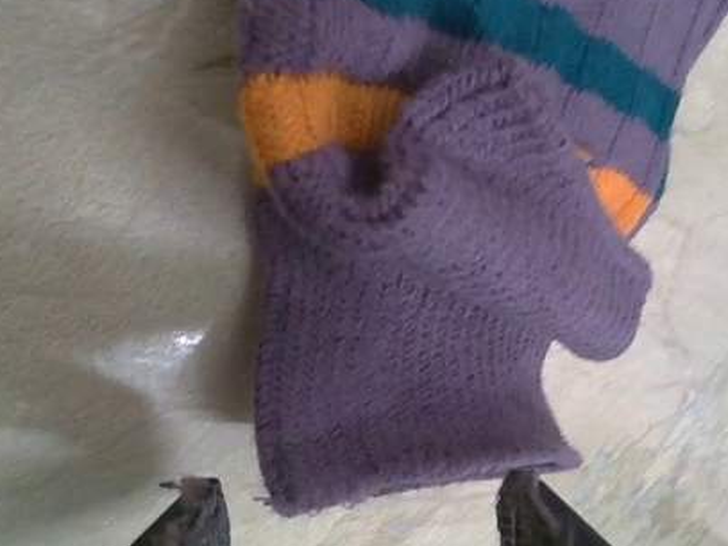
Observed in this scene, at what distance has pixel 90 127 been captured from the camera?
0.08m

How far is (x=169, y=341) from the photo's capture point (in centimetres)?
9.5

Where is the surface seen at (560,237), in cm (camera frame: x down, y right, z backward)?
(-0.5, 2.9, -10.2)

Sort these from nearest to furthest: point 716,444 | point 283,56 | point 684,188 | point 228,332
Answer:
point 283,56, point 228,332, point 684,188, point 716,444

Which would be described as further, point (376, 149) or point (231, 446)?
point (231, 446)

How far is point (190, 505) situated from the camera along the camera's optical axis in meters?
0.08

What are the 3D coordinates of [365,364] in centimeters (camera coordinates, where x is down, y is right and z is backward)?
(1.3, 0.0, -10.2)

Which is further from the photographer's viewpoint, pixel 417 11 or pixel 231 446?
pixel 231 446

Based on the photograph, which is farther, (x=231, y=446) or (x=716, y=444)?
(x=716, y=444)

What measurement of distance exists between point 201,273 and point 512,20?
0.06 m

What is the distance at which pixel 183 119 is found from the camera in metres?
0.08

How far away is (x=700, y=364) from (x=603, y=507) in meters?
0.06

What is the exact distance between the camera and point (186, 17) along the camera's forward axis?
0.258 feet

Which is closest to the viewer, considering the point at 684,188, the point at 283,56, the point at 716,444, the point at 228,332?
the point at 283,56

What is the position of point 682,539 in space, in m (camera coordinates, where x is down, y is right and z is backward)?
(0.112, 0.133, -0.292)

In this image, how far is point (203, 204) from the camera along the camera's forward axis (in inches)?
3.53

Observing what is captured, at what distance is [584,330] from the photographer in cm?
11.6

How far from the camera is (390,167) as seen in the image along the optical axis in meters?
0.08

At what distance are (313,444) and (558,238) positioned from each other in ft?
0.15

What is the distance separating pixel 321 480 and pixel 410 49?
59 mm

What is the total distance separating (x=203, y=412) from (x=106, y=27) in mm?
56

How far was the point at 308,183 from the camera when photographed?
78 millimetres

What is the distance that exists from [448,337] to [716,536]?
285 millimetres
